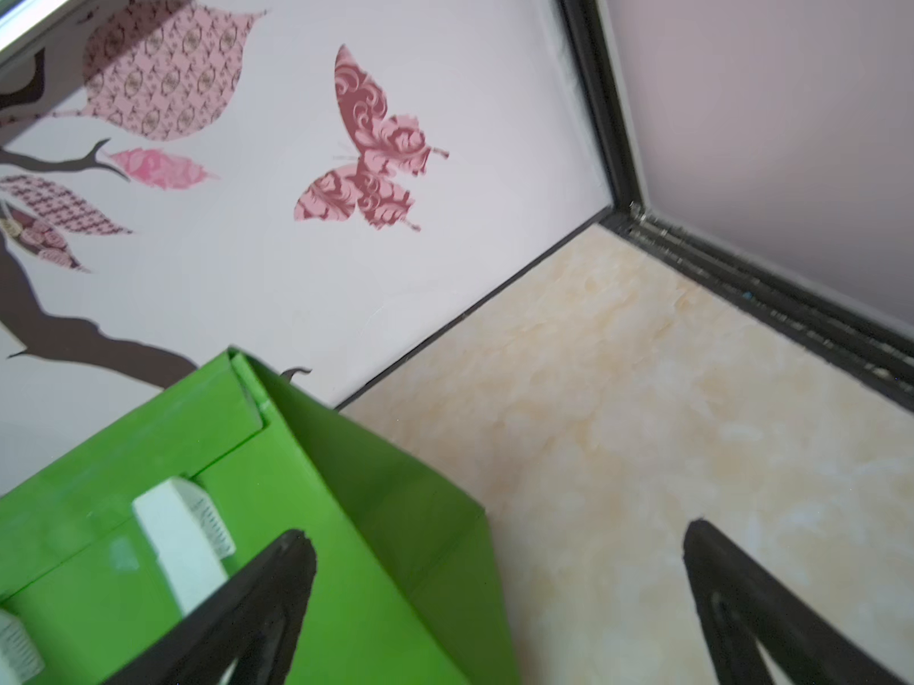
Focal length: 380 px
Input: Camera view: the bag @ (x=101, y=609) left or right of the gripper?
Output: Left.
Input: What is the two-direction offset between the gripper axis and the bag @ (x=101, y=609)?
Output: 0.158 m left; 0.072 m down.
